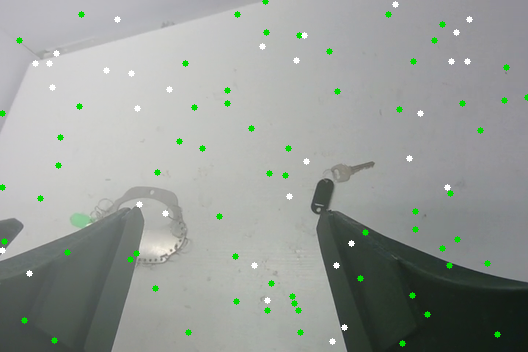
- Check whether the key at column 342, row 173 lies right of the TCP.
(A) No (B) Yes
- (B) Yes
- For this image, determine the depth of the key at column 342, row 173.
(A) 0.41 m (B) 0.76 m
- (A) 0.41 m
